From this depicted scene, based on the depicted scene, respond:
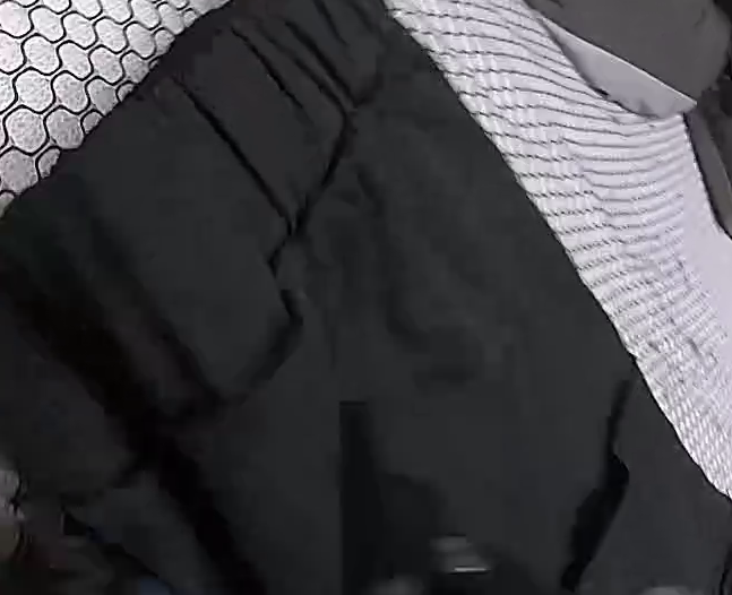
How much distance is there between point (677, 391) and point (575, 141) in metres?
0.16

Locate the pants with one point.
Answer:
(309, 255)

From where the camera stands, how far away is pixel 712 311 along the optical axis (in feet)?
1.59

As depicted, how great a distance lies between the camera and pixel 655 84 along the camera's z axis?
1.700ft

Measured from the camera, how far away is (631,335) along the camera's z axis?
35.5 centimetres

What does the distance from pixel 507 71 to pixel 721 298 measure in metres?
0.29

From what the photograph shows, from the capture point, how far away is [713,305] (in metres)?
0.49

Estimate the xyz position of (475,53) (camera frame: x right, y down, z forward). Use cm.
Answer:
(5.7, -12.0, 33.3)

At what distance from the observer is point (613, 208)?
0.41 metres

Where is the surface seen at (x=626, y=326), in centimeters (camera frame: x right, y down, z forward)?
(13.9, 1.6, 35.4)

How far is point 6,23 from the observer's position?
0.468ft

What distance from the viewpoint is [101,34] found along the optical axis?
16.4 centimetres

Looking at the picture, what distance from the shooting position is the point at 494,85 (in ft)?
1.09
